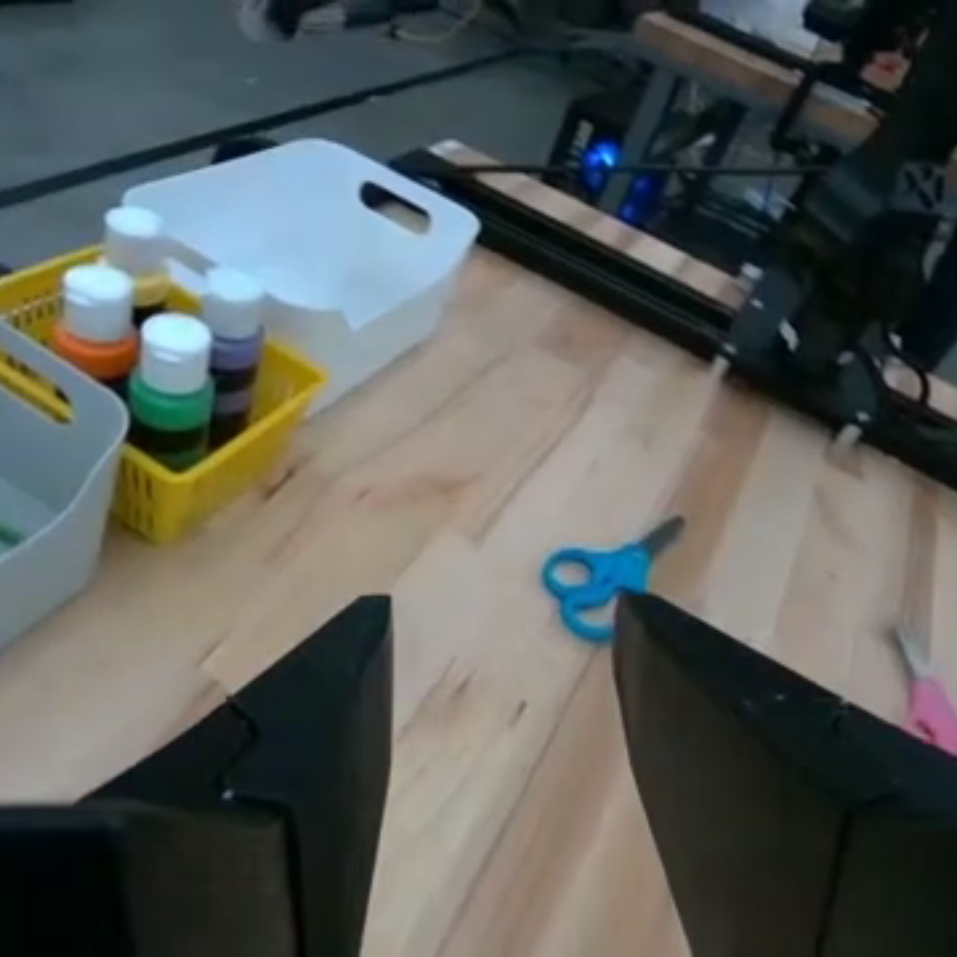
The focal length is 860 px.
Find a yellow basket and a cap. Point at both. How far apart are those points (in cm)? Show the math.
Yellow basket: at (163, 501), depth ≈ 35.9 cm
Cap: at (176, 341), depth ≈ 33.6 cm
Offset across the image ≈ 6.4 cm
Depth offset = 35.9 − 33.6 = 2.3 cm
Straight-line distance = √(offset across the image² + depth offset²) = √(6.4² + 2.3²) = 6.8 cm
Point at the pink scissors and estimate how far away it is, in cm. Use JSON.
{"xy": [931, 692], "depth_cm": 45.5}
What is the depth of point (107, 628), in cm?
35.1
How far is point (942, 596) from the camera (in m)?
0.53
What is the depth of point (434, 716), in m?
0.36
